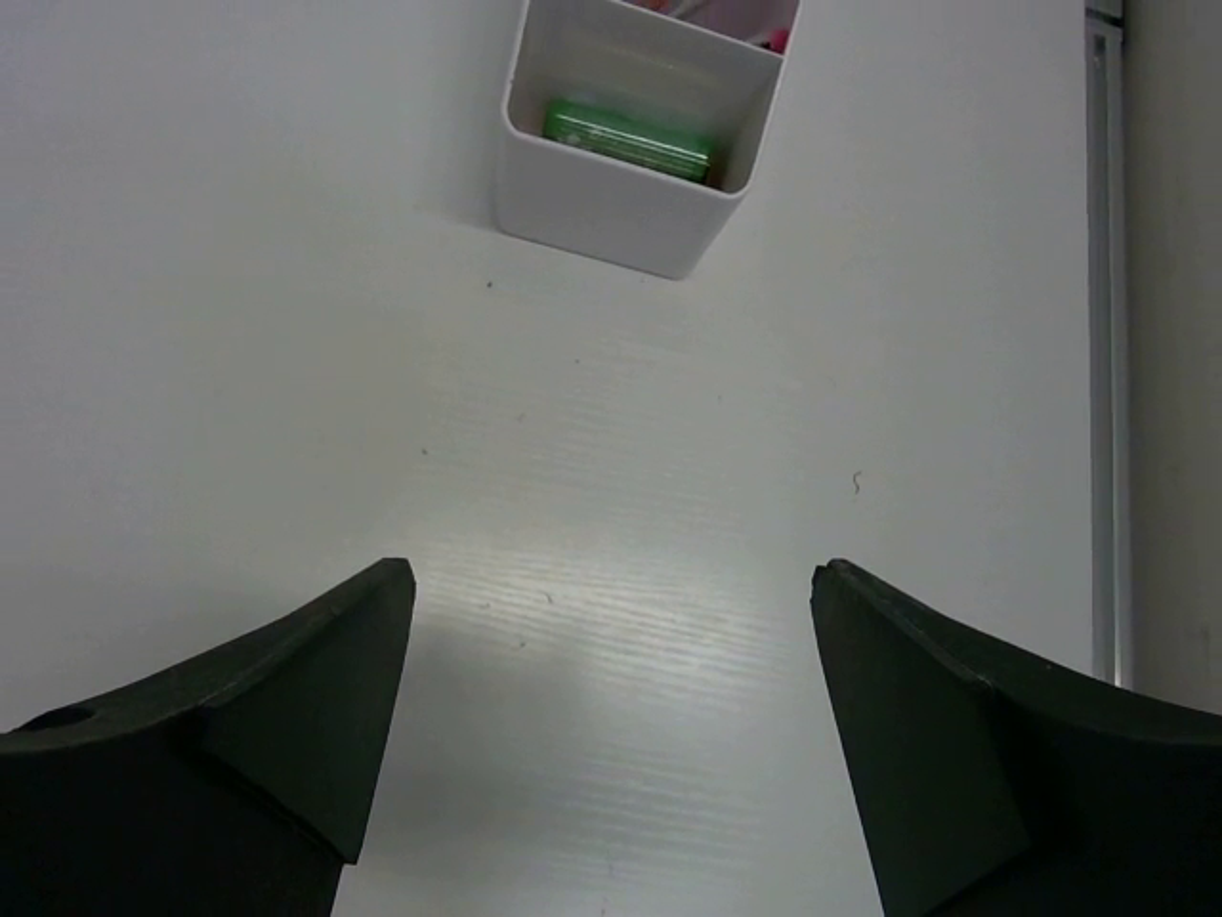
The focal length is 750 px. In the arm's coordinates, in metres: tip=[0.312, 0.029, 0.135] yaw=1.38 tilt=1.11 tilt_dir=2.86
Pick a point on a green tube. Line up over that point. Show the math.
Green tube: pixel (627, 138)
Where the gripper would land: (542, 617)
Gap right in the picture ≈ 0.026 m
Gap up in the picture ≈ 0.189 m
Picture right, in the arm's axes = (cos(yaw), sin(yaw)) = (cos(1.38), sin(1.38)) = (0.190, 0.982)
Picture up, in the arm's axes = (-sin(yaw), cos(yaw)) = (-0.982, 0.190)
Move = gap right · picture right + gap up · picture up = 0.026 · (0.190, 0.982) + 0.189 · (-0.982, 0.190) = (-0.181, 0.061) m
New position = tip + move = (0.312, 0.029) + (-0.181, 0.061) = (0.131, 0.090) m
Distance to move = √((-0.181)² + 0.061²) = 0.191 m
Lined up before the move (within 0.02 m)? 0.191 ≥ 0.02, so no
